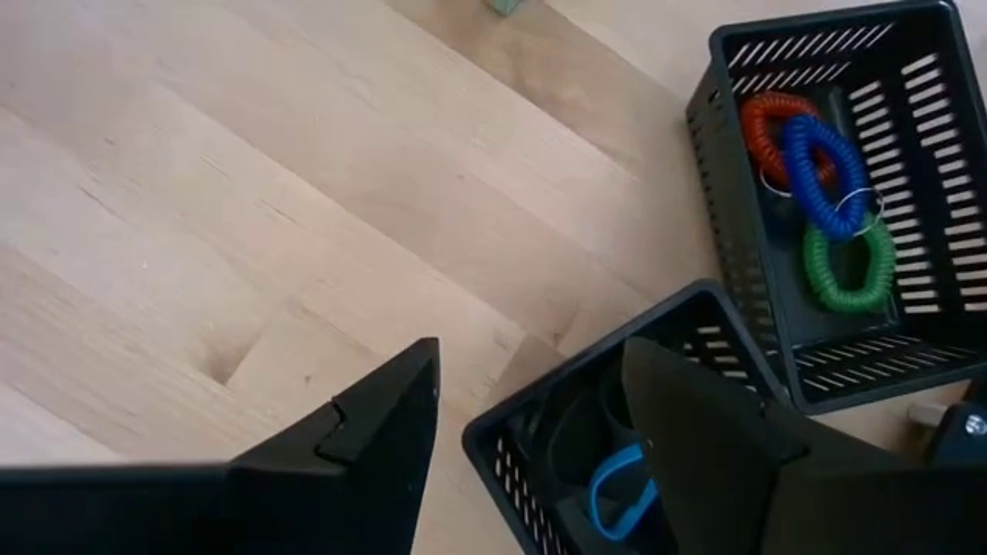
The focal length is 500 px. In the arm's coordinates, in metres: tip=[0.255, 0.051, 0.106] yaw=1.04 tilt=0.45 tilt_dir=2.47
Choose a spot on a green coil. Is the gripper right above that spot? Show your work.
Green coil: at (865, 299)
Spot straight below the gripper: (495, 338)
Offset right in the image ~ 0.178 m
Offset up in the image ~ 0.019 m
Image right, in the arm's axes = (cos(yaw), sin(yaw)) = (cos(1.04), sin(1.04)) = (0.506, 0.862)
Image up, in the arm's axes = (-sin(yaw), cos(yaw)) = (-0.862, 0.506)
Move = offset right * image right + offset up * image up = 0.178 * (0.506, 0.862) + 0.019 * (-0.862, 0.506) = (0.074, 0.163) m
New position = tip + move = (0.255, 0.051) + (0.074, 0.163) = (0.329, 0.214) m
Distance to move = sqrt(0.074**2 + 0.163**2) = 0.179 m
Lined up (within 0.02 m)? 0.179 >= 0.02, so no
